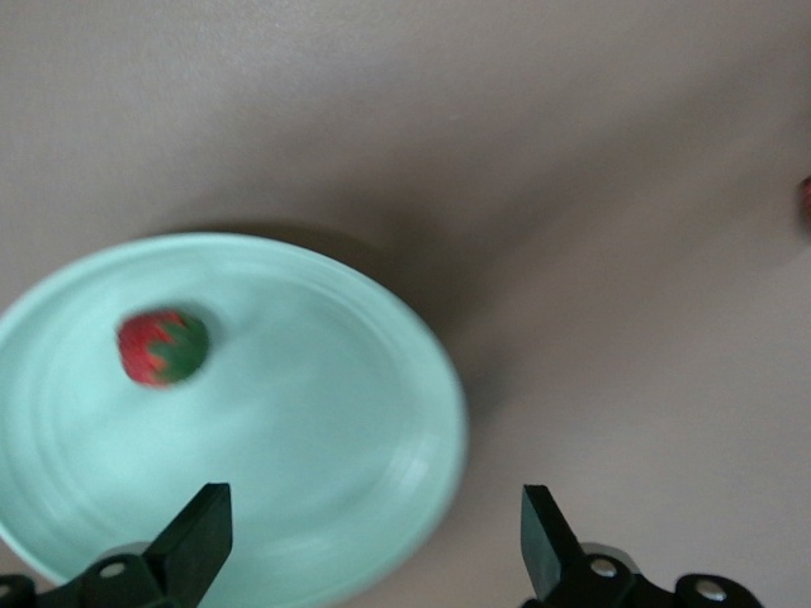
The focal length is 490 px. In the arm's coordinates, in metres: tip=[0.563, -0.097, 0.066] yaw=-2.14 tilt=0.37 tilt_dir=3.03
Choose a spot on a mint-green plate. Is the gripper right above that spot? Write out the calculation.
Mint-green plate: pixel (322, 405)
Going straight down, the gripper lands at: (360, 385)
Offset right in the picture ≈ -0.019 m
Offset up in the picture ≈ -0.010 m
Picture right, in the arm's axes = (cos(yaw), sin(yaw)) = (cos(-2.14), sin(-2.14)) = (-0.539, -0.842)
Picture up, in the arm's axes = (-sin(yaw), cos(yaw)) = (0.842, -0.539)
Move = offset right × picture right + offset up × picture up = -0.019 × (-0.539, -0.842) + (-0.010) × (0.842, -0.539) = (0.002, 0.021) m
Goal = tip + move = (0.563, -0.097) + (0.002, 0.021) = (0.565, -0.076) m
Length of the move = √(0.002² + 0.021²) = 0.021 m
Lined up (within 0.02 m)? 0.021 ≥ 0.02, so no
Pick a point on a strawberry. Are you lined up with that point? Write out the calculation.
Strawberry: pixel (161, 342)
Going straight down, the gripper lands at: (360, 385)
Offset right in the picture ≈ -0.075 m
Offset up in the picture ≈ 0.039 m
Picture right, in the arm's axes = (cos(yaw), sin(yaw)) = (cos(-2.14), sin(-2.14)) = (-0.539, -0.842)
Picture up, in the arm's axes = (-sin(yaw), cos(yaw)) = (0.842, -0.539)
Move = offset right × picture right + offset up × picture up = -0.075 × (-0.539, -0.842) + 0.039 × (0.842, -0.539) = (0.073, 0.042) m
Goal = tip + move = (0.563, -0.097) + (0.073, 0.042) = (0.636, -0.055) m
Length of the move = √(0.073² + 0.042²) = 0.084 m
Lined up (within 0.02 m)? 0.084 ≥ 0.02, so no
